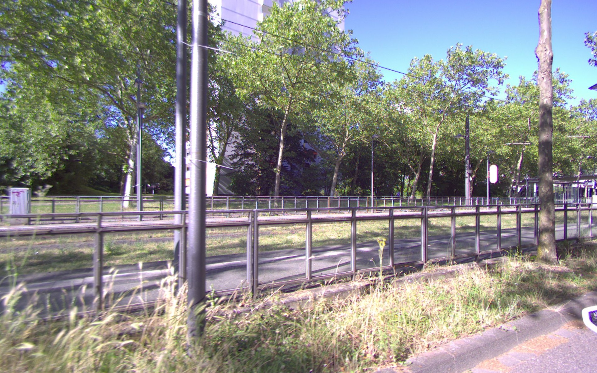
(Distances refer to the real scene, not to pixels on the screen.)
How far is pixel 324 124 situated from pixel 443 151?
19941 mm

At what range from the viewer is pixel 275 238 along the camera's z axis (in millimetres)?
9074

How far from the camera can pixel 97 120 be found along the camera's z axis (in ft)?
84.7

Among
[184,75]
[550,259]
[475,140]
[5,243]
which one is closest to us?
[184,75]

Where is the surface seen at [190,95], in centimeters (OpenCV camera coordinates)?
(-81, -66, 226)

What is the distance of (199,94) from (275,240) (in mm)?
6972

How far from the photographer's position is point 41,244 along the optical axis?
804cm

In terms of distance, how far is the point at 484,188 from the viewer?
6922cm

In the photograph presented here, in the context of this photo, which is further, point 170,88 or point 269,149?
point 269,149

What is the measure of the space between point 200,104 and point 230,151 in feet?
155

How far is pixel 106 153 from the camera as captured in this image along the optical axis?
35.6 m

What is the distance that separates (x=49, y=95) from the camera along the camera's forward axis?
819 inches

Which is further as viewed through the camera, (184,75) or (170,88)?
(170,88)

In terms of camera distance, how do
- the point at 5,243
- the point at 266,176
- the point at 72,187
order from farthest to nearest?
1. the point at 266,176
2. the point at 72,187
3. the point at 5,243

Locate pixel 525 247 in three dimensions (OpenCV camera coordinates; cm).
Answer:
(464, 117, 633)

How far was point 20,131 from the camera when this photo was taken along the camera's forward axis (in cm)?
2335

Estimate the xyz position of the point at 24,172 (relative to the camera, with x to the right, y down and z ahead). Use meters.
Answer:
(-25.13, -1.38, 27.82)

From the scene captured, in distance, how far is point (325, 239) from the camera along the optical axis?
8.97m

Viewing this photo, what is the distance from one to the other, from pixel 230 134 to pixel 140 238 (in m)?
32.5

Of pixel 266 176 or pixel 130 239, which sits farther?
pixel 266 176

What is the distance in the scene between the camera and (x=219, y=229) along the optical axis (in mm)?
10982

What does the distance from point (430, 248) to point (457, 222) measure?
8.59 m

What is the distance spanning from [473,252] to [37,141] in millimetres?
34431
